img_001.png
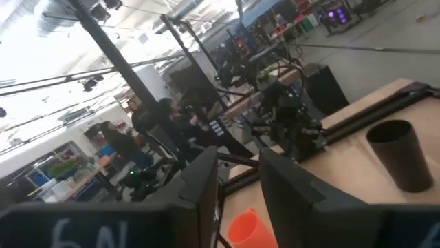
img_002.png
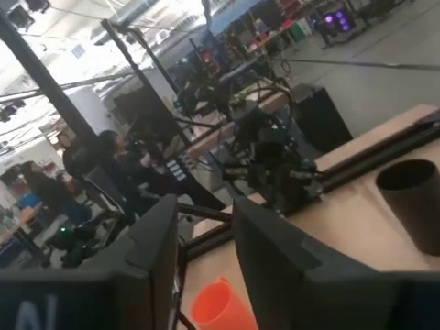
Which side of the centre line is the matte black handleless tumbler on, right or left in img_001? Right
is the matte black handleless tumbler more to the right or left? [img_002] Right
